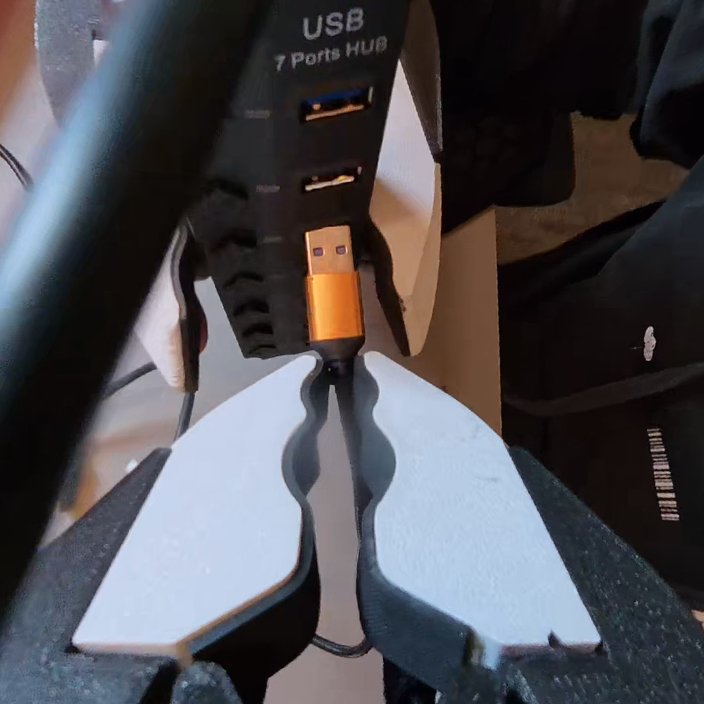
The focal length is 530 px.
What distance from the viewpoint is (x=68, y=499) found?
0.27 meters

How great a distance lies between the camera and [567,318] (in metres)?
0.34

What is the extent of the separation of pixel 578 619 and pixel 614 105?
14.56 inches

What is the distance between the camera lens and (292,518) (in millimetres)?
78

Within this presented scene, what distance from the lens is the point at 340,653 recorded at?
0.953 ft

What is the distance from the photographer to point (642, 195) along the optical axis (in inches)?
52.33

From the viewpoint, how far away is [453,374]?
336 millimetres

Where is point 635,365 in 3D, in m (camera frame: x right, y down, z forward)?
(0.156, 0.010, 0.294)

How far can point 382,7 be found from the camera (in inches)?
3.56

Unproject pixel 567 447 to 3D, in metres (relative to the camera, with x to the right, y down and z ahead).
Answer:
(0.130, 0.060, 0.317)

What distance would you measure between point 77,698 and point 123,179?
0.177 feet

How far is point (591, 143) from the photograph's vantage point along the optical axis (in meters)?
1.31

